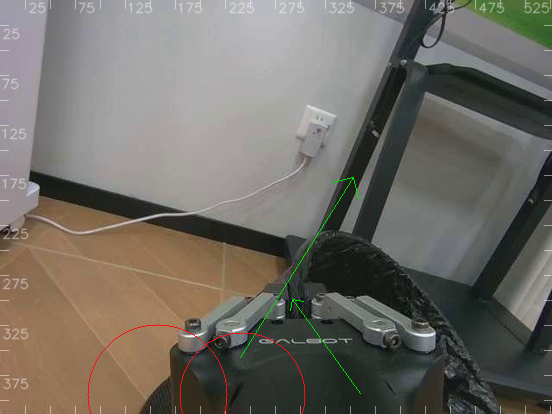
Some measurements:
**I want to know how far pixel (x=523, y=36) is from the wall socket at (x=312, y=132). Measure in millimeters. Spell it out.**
Five hundred ninety-seven millimetres.

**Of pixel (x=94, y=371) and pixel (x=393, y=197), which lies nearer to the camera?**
Pixel (x=94, y=371).

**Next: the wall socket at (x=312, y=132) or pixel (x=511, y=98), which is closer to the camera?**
Pixel (x=511, y=98).

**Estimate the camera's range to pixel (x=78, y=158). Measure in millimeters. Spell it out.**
Eight hundred fifty-five millimetres.

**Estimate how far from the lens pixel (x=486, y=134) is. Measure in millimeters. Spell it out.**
Nine hundred fifty-eight millimetres.

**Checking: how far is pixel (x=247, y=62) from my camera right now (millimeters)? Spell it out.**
Eight hundred seventeen millimetres.

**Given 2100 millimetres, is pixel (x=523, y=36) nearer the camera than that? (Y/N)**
Y.

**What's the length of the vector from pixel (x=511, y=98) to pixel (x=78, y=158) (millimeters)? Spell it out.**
Nine hundred sixty-five millimetres.

